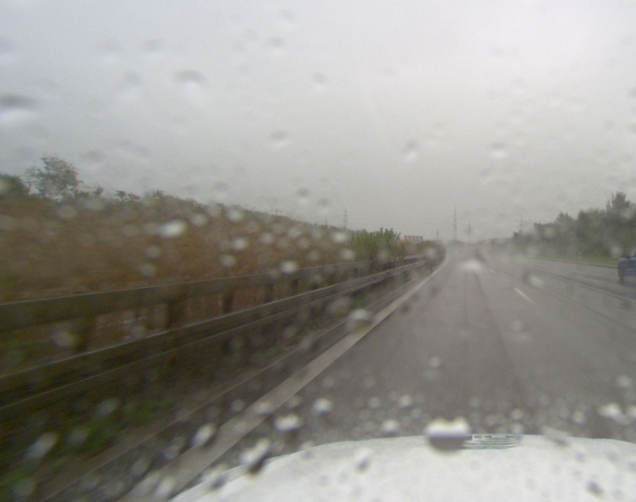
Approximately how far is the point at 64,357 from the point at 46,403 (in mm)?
389

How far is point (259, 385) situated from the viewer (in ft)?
19.5

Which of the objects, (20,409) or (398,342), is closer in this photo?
(20,409)

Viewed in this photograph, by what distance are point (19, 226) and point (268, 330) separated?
5016 millimetres

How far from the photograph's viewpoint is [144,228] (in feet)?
21.9

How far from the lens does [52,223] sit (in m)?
5.26

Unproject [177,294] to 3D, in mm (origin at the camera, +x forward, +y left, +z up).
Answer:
(6117, 1394, -460)

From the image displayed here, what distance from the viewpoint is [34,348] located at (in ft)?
14.8

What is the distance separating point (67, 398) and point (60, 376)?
24 cm

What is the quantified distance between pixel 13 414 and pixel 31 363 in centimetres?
44

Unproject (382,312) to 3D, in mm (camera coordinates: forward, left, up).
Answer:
(12137, -1615, -1477)

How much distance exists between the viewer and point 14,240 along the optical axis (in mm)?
4396

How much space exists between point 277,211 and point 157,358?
6.16m

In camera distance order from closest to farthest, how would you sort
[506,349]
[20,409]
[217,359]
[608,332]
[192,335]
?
[20,409] < [192,335] < [217,359] < [506,349] < [608,332]

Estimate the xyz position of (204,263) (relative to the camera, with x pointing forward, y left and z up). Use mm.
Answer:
(7046, 1309, -156)

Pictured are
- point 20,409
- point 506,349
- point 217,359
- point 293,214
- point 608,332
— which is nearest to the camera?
point 20,409

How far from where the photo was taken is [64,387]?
4397 millimetres

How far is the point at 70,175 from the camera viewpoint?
140 ft

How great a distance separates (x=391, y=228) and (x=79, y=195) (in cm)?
1535

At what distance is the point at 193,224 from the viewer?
25.6 ft

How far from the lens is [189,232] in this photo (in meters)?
6.80

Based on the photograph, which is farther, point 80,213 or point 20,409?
point 80,213

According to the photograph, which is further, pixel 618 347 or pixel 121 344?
pixel 618 347
